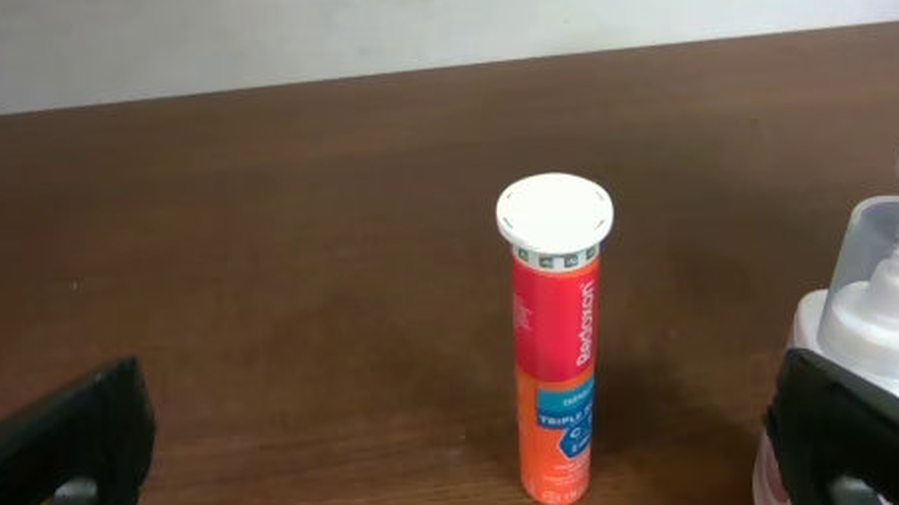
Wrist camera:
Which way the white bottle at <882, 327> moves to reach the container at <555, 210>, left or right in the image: left.
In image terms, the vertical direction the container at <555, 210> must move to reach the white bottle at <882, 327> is down.
